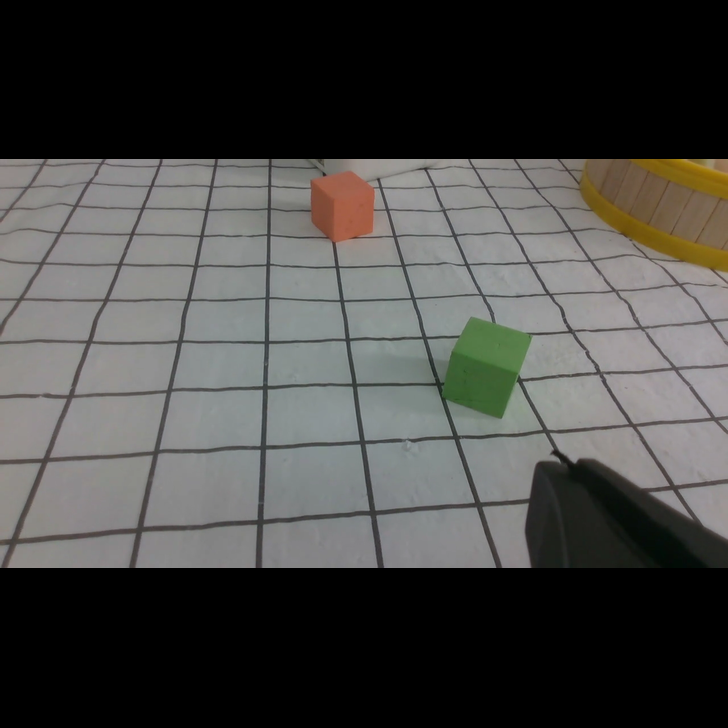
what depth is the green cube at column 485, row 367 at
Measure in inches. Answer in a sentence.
The camera is 10in from the green cube at column 485, row 367.

